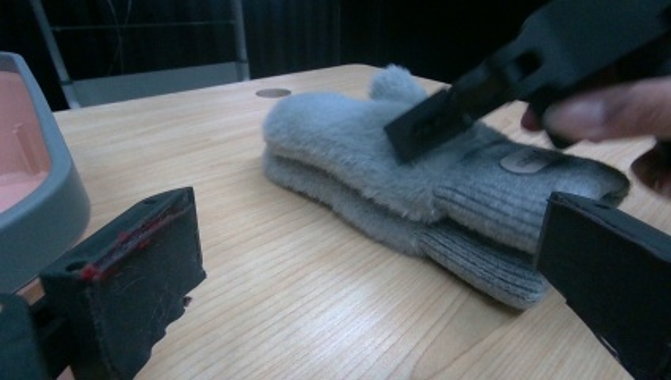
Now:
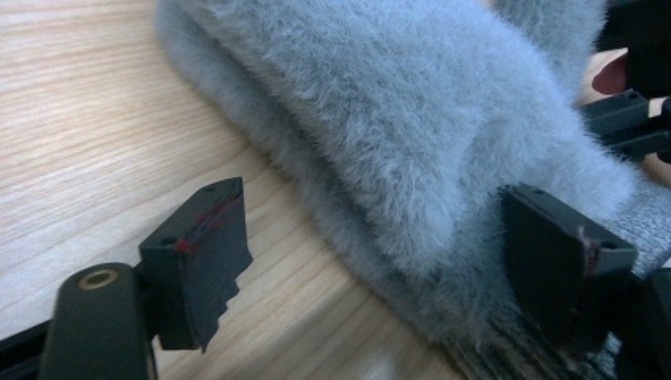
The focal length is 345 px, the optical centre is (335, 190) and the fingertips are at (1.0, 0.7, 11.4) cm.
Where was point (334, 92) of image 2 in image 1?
[334, 150]
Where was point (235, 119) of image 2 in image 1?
[298, 188]
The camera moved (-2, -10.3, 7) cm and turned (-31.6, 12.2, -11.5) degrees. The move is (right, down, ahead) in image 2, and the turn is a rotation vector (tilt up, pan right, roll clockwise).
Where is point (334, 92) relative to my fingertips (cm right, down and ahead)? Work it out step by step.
Match in image 1: (334, 150)
Lens distortion: small
Without the rotation = (334, 150) rotated by (31.6, -12.2, 11.5) degrees = (281, -93)
Disparity in y = -93 − 92 = -185 px
Pixels from centre = -93 − 190 = -283 px
Depth = (focal length × move down − pixels from centre × move ahead) ÷ disparity = (345 × (-10.3) − (-283) × 7) ÷ (-185) = (-3553.5 − (-1981)) ÷ (-185) = -1572.5 ÷ (-185) = 8.5 cm
Right of the camera = (x − centre x) × depth ÷ focal length = (334 − 335) × 8.5 ÷ 345 = 0.0 cm
Down from the camera = (y − centre y) × depth ÷ focal length = (92 − 190) × 8.5 ÷ 345 = -2.4 cm
Offset = (right, down, depth) − fingertips = (0.0, -2.4, 8.5) − (1.0, 0.7, 11.4) = (-1.0, -3.1, -2.9) cm
Between the fingers? no
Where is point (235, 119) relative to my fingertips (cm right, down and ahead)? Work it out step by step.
Match in image 1: (298, 188)
Lens distortion: small
Without the rotation = (298, 188) rotated by (31.6, -12.2, 11.5) degrees = (229, -50)
Disparity in y = -50 − 119 = -169 px
Pixels from centre = -50 − 190 = -240 px
Depth = (focal length × move down − pixels from centre × move ahead) ÷ disparity = (345 × (-10.3) − (-240) × 7) ÷ (-169) = (-3553.5 − (-1680)) ÷ (-169) = -1873.5 ÷ (-169) = 11.1 cm
Right of the camera = (x − centre x) × depth ÷ focal length = (235 − 335) × 11.1 ÷ 345 = -3.2 cm
Down from the camera = (y − centre y) × depth ÷ focal length = (119 − 190) × 11.1 ÷ 345 = -2.3 cm
Offset = (right, down, depth) − fingertips = (-3.2, -2.3, 11.1) − (1.0, 0.7, 11.4) = (-4.2, -3.0, -0.3) cm
Between the fingers? no
